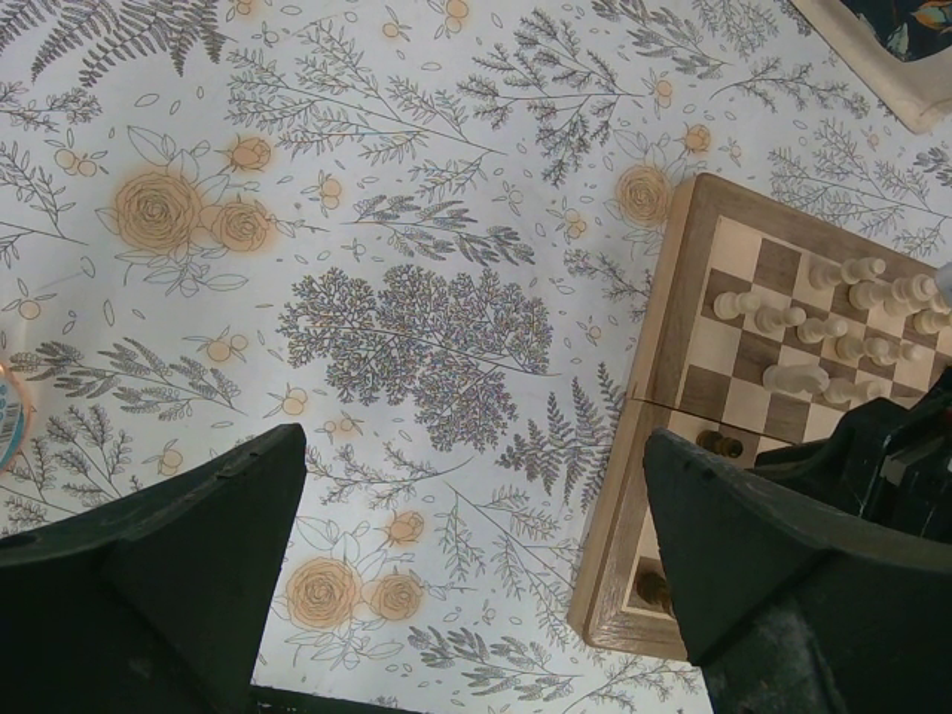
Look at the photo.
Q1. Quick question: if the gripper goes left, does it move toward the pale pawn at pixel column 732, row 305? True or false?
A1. false

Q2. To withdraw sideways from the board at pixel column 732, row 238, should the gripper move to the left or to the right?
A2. left

